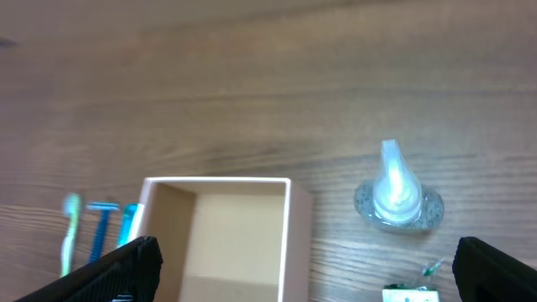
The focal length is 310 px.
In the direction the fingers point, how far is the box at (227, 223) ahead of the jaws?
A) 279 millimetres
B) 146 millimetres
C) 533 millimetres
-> A
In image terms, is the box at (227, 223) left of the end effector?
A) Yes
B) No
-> A
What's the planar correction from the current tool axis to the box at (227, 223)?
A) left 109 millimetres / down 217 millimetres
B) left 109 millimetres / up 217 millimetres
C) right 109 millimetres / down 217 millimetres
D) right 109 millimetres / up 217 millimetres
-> A
